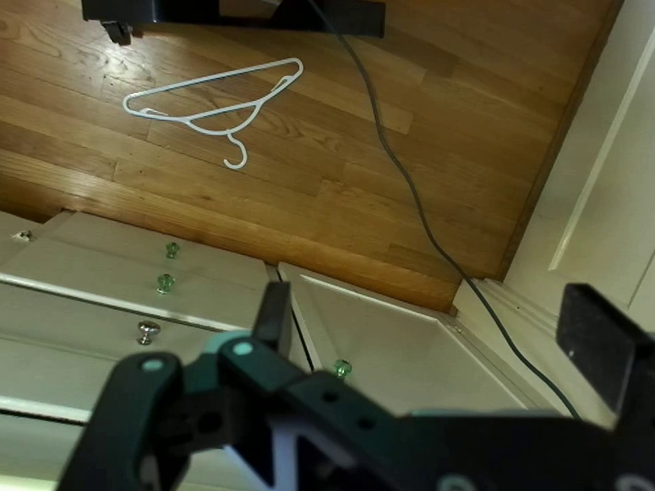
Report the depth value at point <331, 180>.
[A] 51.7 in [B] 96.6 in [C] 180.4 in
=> [A] 51.7 in
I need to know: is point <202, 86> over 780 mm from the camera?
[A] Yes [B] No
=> [A] Yes
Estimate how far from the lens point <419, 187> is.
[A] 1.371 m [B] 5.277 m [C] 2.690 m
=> [A] 1.371 m
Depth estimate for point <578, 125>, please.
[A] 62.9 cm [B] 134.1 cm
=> [B] 134.1 cm
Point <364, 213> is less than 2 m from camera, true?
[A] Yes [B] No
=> [A] Yes
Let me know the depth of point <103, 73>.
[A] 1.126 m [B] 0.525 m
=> [A] 1.126 m
